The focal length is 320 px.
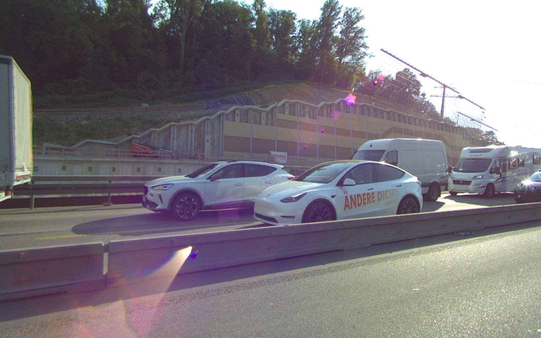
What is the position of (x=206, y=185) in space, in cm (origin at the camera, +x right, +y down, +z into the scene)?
(-166, 41, 847)

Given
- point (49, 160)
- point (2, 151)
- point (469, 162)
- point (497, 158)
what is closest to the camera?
point (2, 151)

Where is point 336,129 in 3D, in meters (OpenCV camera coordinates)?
(13.74, -7.90, 65.92)

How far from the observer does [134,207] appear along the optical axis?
33.2 feet

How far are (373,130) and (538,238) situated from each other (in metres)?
69.3

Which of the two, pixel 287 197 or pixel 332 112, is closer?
pixel 287 197

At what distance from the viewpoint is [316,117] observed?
6286 centimetres

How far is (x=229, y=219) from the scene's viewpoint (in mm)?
8576

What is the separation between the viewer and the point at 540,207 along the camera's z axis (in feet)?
32.0

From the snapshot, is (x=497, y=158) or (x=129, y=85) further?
(x=129, y=85)

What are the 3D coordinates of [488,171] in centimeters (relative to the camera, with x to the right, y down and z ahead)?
(1129, 14, 1615)

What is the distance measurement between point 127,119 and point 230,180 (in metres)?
44.7

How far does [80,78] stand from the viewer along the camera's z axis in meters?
64.3

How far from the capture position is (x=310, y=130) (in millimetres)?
61364

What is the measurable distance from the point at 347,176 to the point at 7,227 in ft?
24.3

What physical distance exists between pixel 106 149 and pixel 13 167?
3987cm

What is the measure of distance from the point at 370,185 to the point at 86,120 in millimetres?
51458

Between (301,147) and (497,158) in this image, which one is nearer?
(497,158)

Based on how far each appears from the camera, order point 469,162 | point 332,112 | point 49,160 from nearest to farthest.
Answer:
point 469,162 < point 49,160 < point 332,112

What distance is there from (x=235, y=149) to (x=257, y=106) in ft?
28.0

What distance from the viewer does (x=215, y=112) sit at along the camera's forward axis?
5067cm

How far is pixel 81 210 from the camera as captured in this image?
9.38 metres

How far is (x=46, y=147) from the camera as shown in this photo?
3597 cm
